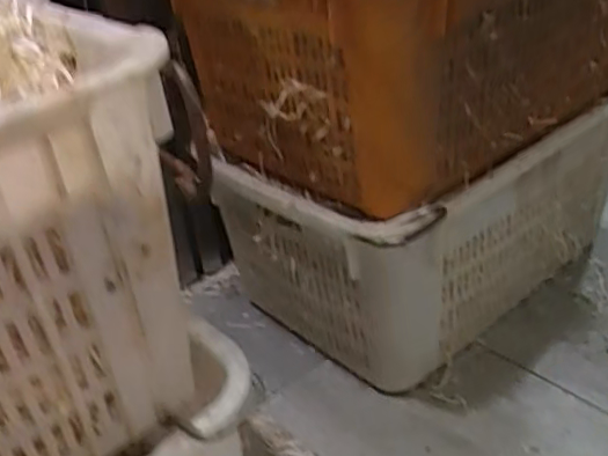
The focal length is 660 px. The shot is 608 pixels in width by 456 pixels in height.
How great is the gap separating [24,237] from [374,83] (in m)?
0.425

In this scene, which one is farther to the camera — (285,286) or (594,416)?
(285,286)

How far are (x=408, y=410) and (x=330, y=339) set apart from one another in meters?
0.145

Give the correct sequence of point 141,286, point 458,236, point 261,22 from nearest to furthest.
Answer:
point 141,286
point 261,22
point 458,236

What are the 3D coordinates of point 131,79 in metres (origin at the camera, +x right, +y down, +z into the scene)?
(-0.093, -0.080, 0.353)

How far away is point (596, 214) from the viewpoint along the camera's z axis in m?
1.091

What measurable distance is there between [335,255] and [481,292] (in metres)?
0.241

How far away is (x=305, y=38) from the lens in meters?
0.705

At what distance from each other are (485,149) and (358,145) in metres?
0.175

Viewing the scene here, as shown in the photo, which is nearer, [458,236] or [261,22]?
[261,22]

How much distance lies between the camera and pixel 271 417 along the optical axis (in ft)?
2.921

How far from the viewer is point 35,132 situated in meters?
0.324

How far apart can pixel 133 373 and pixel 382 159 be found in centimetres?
40.0

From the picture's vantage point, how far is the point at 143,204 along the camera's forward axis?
42.2 centimetres

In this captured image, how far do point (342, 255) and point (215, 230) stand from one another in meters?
0.395

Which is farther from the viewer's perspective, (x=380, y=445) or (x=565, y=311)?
(x=565, y=311)

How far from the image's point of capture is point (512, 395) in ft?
2.933

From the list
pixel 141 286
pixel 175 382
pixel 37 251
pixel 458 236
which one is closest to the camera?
pixel 37 251

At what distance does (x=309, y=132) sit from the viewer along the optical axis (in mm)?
781

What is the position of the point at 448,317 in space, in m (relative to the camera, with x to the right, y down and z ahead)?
(0.193, 0.120, 0.893)

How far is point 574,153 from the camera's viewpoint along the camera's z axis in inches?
37.04

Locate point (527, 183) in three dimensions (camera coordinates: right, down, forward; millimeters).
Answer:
(292, -58, 879)

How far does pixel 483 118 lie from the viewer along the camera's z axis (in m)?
0.776
